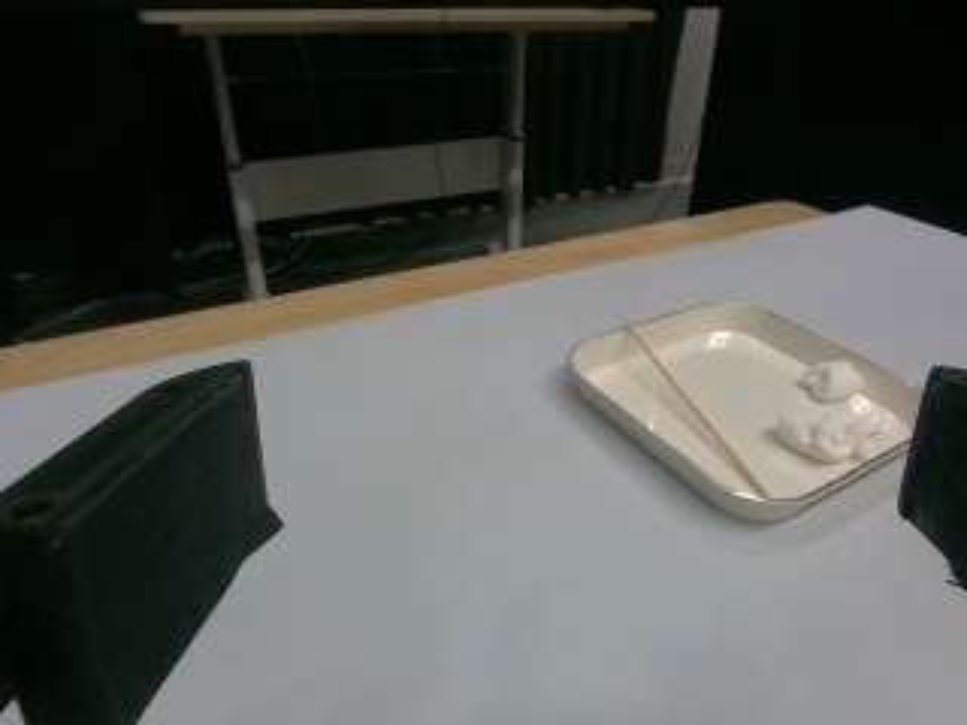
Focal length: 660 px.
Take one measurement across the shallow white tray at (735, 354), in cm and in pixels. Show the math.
Actual size ≈ 15.2 cm
Edge pixels: (600, 337), (864, 470)
Size in the image = √((864 − 600)² + (470 − 337)²) = 296 px
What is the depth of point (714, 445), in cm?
32.3
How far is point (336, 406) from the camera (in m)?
0.34
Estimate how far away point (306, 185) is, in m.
1.70
